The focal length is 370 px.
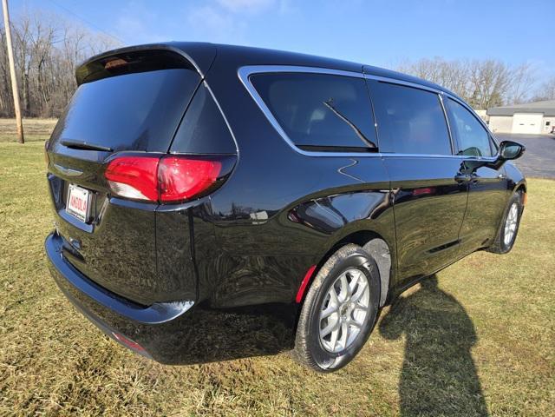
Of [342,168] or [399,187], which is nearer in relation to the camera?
[342,168]

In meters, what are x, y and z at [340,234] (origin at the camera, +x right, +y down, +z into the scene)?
(0.34, 0.14, 2.00)

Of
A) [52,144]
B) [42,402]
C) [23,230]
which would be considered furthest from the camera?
[23,230]

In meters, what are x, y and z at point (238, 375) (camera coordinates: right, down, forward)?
(-0.23, 0.97, 2.15)

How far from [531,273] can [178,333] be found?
3735 millimetres

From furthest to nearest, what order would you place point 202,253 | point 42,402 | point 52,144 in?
point 52,144, point 42,402, point 202,253

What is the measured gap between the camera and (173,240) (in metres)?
1.51

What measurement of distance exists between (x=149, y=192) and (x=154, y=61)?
0.69 meters

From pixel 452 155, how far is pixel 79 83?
113 inches

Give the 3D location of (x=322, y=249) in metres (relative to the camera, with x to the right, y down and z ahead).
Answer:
(0.23, 0.21, 1.91)

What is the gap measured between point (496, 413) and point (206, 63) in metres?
2.25

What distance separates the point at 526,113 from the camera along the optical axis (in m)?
58.1

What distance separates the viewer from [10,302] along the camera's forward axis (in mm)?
2832

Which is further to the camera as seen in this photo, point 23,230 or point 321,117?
point 23,230

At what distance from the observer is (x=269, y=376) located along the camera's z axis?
2146 millimetres

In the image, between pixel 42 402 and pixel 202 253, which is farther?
pixel 42 402

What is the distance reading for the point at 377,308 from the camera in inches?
95.0

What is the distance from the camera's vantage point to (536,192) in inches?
338

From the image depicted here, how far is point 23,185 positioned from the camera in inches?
291

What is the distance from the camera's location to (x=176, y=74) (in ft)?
5.44

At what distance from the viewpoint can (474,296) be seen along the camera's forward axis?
322 centimetres

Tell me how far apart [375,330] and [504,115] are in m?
70.4

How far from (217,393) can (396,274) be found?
1388 millimetres
